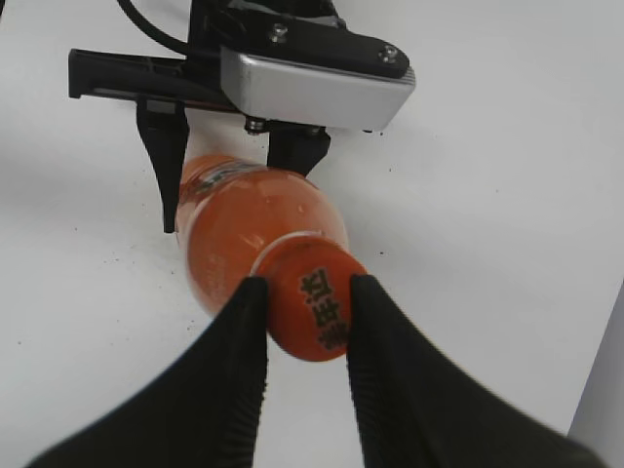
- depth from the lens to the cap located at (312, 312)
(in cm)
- 11.7 cm
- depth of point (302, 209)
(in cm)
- 16.1 cm
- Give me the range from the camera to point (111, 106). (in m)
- 0.322 m
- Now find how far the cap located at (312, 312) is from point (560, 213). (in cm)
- 41.1 cm
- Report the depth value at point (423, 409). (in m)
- 0.067 m
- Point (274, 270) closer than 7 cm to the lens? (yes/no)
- No
